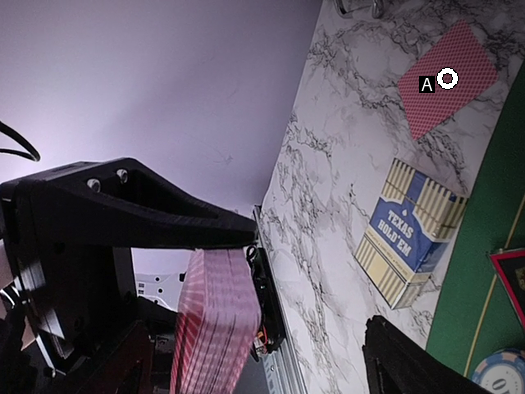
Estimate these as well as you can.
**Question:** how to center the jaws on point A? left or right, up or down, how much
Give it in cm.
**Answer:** 13.9 centimetres to the right, 9.3 centimetres up

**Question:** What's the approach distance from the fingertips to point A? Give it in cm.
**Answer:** 11.9 centimetres

